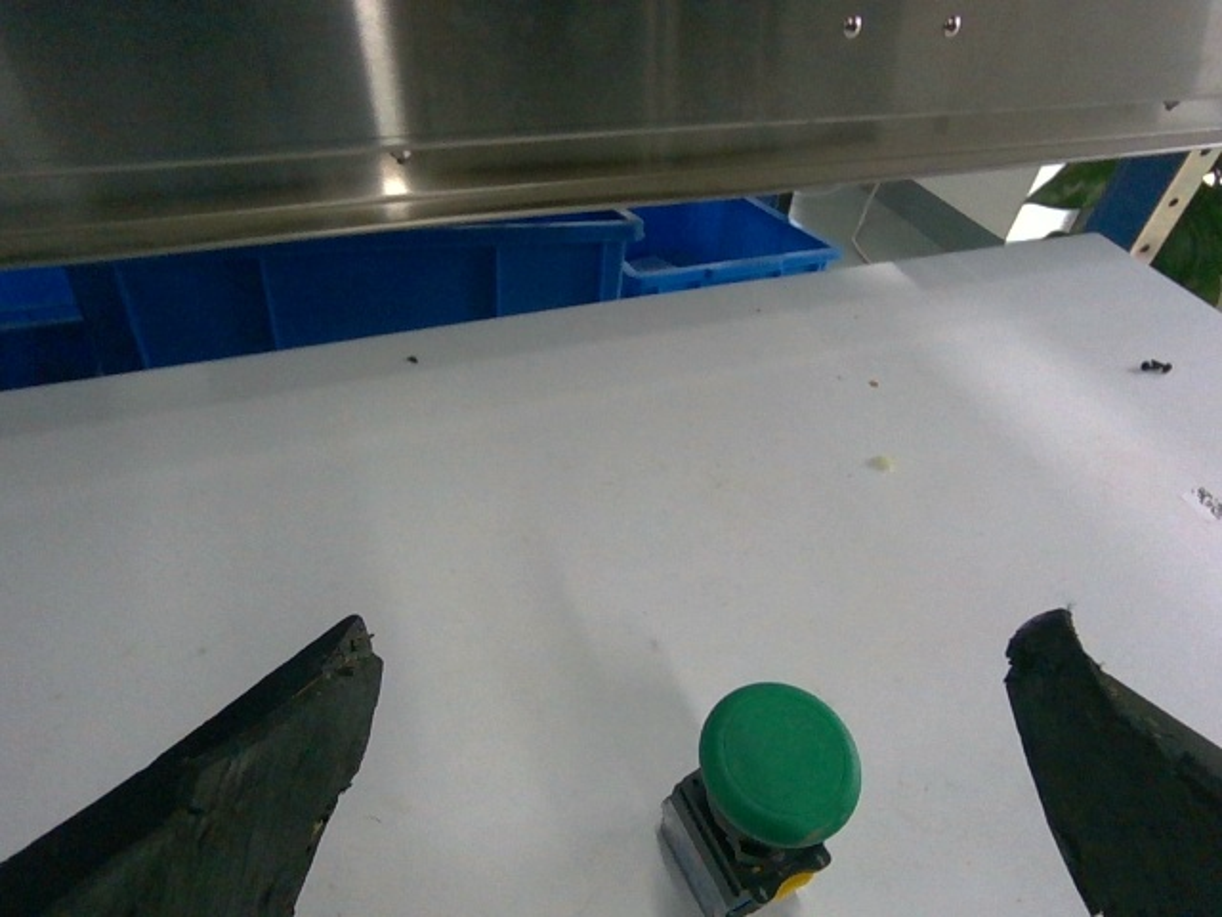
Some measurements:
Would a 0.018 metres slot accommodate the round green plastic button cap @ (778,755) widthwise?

No.

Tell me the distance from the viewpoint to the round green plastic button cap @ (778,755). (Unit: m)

0.179 metres.

